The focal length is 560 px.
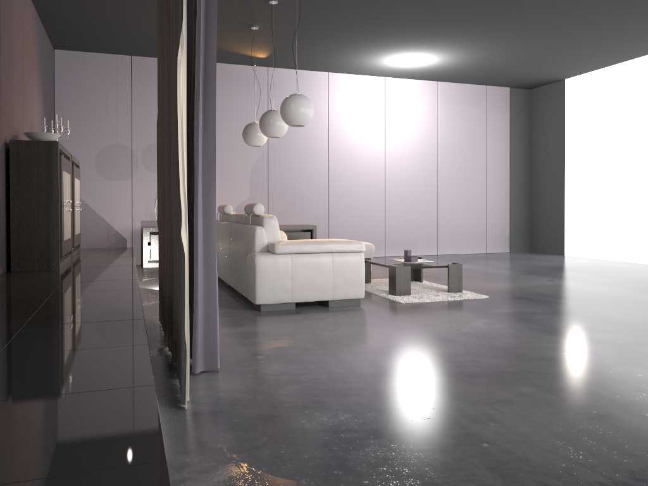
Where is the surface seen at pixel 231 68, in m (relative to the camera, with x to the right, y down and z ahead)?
(-1.40, -2.23, 8.49)

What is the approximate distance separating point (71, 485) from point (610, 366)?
2665 mm

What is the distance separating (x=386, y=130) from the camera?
9.37 meters

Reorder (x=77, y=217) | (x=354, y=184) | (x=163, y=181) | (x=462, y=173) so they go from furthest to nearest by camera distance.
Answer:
(x=462, y=173), (x=354, y=184), (x=77, y=217), (x=163, y=181)

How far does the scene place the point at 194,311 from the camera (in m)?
2.70

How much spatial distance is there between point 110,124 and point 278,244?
466 cm

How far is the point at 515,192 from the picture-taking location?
1026 cm

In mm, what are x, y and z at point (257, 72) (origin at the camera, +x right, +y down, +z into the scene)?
(-1018, -2199, 8627)

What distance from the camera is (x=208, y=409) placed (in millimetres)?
2255

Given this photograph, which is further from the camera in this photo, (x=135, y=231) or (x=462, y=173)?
(x=462, y=173)

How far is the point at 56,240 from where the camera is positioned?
4673 millimetres

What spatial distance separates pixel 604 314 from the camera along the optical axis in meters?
4.24

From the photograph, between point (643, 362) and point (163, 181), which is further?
point (163, 181)

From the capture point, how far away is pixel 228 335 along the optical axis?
359cm

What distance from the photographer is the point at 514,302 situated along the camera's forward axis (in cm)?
482

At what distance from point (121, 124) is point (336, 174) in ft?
10.9

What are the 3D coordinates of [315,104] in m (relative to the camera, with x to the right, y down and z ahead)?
(-0.14, -1.77, 8.94)

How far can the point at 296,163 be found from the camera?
885cm

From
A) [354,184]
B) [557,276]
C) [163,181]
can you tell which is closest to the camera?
[163,181]

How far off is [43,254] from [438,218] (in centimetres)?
666

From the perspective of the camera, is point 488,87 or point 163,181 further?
point 488,87

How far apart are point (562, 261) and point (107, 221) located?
22.2 ft

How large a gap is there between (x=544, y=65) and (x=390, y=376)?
733 centimetres
